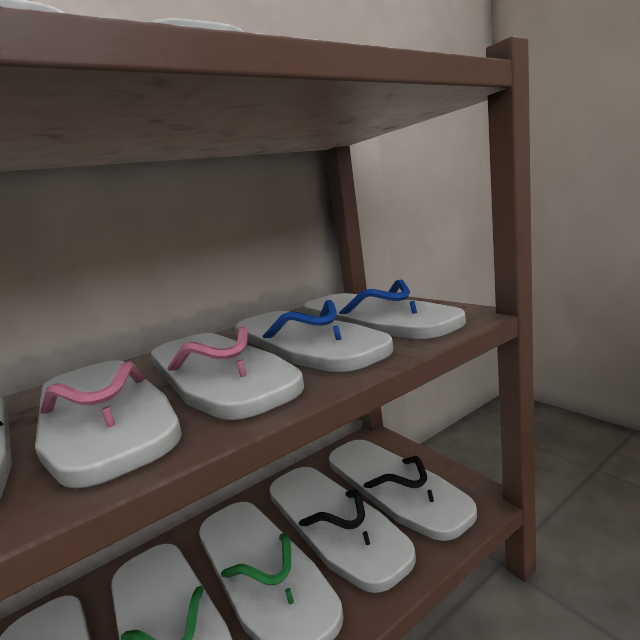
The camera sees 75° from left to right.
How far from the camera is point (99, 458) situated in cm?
27.1

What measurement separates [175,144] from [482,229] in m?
0.72

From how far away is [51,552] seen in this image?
232mm

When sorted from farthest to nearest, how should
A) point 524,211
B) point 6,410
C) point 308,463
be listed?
point 308,463, point 524,211, point 6,410

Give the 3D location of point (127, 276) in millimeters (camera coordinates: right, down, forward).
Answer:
(-247, -56, 537)

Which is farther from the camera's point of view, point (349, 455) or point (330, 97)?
point (349, 455)

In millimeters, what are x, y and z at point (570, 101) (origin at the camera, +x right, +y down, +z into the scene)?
(474, -413, 791)

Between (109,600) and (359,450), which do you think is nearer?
(109,600)

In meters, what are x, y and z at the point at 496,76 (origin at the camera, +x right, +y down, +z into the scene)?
(0.167, -0.230, 0.395)

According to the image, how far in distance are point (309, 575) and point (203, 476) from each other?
0.900 ft

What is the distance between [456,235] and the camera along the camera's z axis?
2.941 feet

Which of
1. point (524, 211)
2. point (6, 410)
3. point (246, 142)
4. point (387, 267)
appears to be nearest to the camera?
point (6, 410)

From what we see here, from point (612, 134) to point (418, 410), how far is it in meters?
0.63

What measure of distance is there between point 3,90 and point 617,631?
0.77 m

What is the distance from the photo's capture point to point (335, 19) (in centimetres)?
66.0

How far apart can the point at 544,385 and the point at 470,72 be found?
824mm

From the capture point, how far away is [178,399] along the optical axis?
0.39 m

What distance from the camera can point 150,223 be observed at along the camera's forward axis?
1.786ft

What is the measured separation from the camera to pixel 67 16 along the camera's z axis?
20.4cm

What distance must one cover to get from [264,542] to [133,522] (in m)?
0.32

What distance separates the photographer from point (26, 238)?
472 millimetres

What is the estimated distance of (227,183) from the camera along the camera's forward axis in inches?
23.45

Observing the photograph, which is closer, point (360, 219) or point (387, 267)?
point (360, 219)
